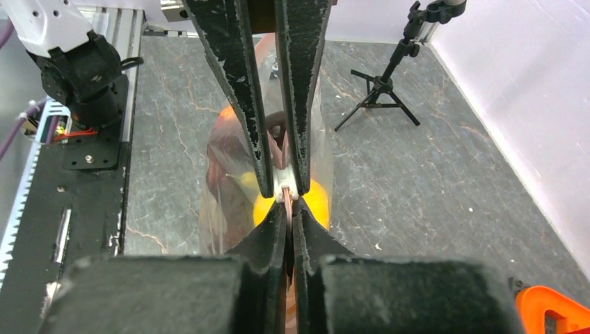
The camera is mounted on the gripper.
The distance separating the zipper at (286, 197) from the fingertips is 1.0 inches.
